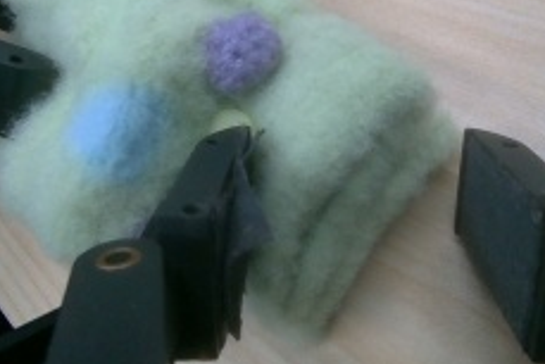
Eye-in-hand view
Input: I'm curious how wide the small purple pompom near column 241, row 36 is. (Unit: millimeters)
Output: Just about 13 millimeters.
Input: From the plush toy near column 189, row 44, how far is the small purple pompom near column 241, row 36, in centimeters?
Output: Roughly 0.9 centimeters.
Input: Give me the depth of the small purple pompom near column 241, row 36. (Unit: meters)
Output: 0.092 meters, roughly.
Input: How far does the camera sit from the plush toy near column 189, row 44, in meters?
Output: About 0.092 meters from the camera.
